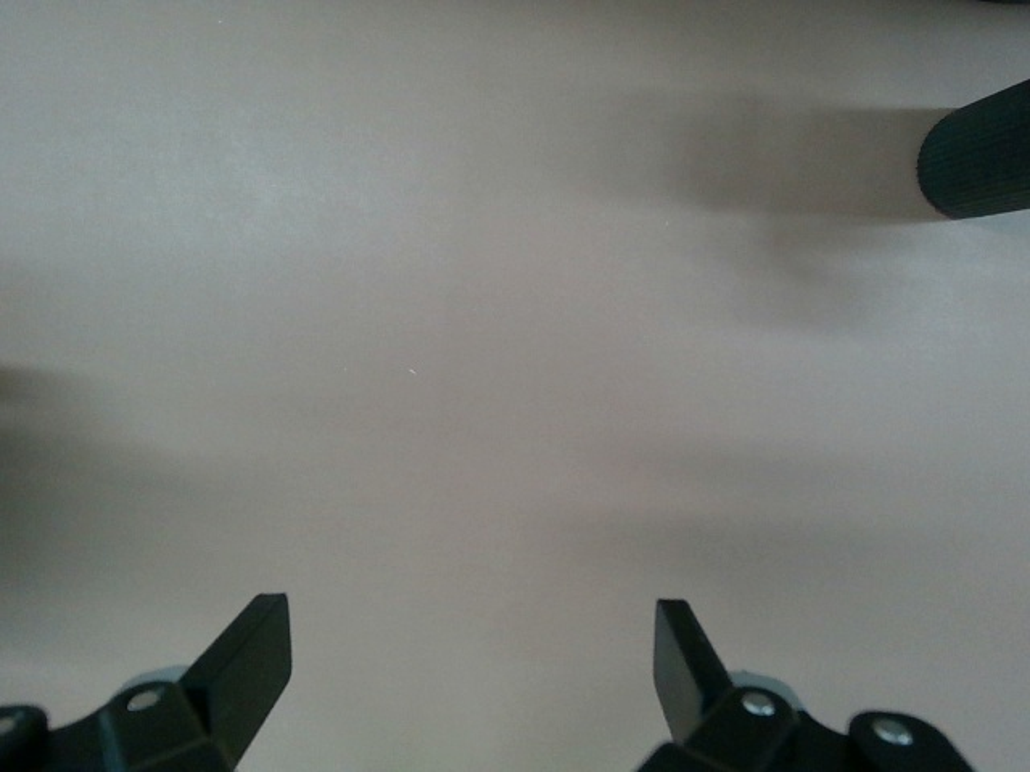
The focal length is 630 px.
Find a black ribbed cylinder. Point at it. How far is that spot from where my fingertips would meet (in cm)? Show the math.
Where the fingertips would meet: at (478, 615), depth ≈ 16.4 cm
Black ribbed cylinder: at (974, 156), depth ≈ 45.8 cm
Ahead = object depth − fingertip depth = 45.8 − 16.4 = 29.4 cm
Right of the fingertips ≈ 34.9 cm
Down from the fingertips ≈ -23.2 cm
Total distance = √(ahead² + right² + down²) = √(29.4² + 34.9² + (-23.2)²) = 51.2 cm
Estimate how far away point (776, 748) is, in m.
0.095
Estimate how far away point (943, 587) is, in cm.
60.4
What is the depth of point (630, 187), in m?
0.539
